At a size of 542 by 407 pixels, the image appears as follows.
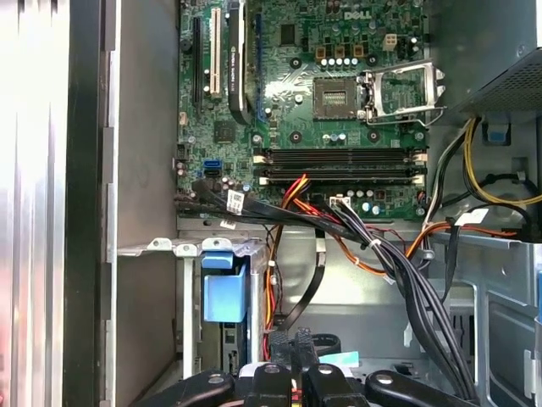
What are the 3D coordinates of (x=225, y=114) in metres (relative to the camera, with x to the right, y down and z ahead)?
(-0.044, -0.093, 0.339)

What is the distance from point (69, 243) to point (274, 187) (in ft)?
0.63

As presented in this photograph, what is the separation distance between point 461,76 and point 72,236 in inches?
11.75

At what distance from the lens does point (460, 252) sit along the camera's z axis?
24.9 cm

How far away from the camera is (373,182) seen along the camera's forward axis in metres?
0.32

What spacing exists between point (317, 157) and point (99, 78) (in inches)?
7.76

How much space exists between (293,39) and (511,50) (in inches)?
7.63

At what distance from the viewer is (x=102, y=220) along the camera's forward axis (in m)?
0.19

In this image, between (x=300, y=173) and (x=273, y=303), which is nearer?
(x=273, y=303)

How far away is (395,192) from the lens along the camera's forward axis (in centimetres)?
32.2

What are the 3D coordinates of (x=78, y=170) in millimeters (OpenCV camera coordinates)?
(-105, -20, 183)

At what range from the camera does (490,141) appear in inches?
12.76

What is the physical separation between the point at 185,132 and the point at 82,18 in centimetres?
16.0

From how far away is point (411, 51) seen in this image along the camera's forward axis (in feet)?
1.05

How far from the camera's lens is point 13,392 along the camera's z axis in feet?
1.21

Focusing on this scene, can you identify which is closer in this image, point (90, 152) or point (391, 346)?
point (90, 152)

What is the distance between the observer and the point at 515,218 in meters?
0.30

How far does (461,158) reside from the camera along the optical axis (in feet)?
1.06

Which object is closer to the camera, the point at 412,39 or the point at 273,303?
the point at 273,303

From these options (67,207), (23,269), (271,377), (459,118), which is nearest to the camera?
(271,377)

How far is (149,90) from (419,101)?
0.796 feet

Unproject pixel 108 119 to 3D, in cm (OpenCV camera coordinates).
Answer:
(-9.1, -4.9, 18.9)

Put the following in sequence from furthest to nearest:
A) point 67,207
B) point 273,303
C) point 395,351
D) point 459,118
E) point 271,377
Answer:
point 395,351 → point 459,118 → point 273,303 → point 67,207 → point 271,377
